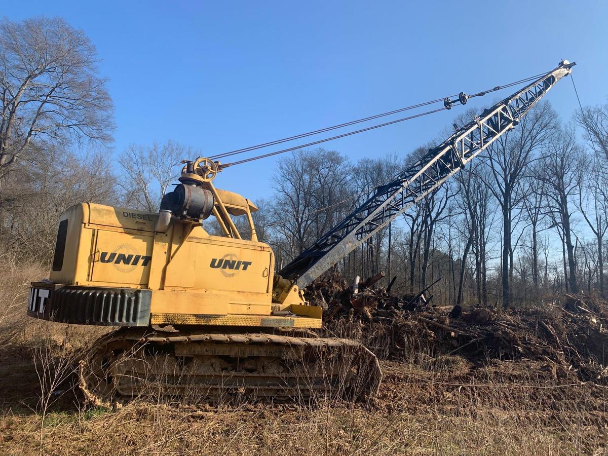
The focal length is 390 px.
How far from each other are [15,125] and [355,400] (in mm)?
23592

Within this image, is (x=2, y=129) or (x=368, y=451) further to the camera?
(x=2, y=129)

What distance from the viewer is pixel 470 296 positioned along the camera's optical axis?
3312 cm

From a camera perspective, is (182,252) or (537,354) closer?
(182,252)

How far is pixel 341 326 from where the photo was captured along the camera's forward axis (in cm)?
1051

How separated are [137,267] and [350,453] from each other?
3513 millimetres

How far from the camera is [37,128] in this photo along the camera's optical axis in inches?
851

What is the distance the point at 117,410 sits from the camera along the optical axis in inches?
193

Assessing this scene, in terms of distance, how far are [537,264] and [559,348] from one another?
2715cm

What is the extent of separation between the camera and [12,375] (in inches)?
251

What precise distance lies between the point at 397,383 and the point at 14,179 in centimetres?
2202

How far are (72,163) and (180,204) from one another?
69.5ft

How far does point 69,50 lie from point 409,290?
28462 millimetres

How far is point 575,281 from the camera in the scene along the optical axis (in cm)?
2741

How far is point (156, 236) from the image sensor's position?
550cm

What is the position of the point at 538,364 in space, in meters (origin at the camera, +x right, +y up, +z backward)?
(5.08, -2.95, -8.53)

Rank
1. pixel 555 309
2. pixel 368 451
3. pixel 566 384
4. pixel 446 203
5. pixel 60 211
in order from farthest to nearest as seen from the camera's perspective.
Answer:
pixel 446 203
pixel 60 211
pixel 555 309
pixel 566 384
pixel 368 451

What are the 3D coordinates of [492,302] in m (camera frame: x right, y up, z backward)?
(13.79, -5.47, -28.91)

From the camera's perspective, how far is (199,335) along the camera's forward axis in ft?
17.7

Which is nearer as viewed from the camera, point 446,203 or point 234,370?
point 234,370

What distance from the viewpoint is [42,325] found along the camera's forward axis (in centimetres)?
896

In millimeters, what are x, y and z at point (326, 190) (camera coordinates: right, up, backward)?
(2348, 3930, -41094)

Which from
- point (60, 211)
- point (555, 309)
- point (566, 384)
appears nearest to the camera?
point (566, 384)
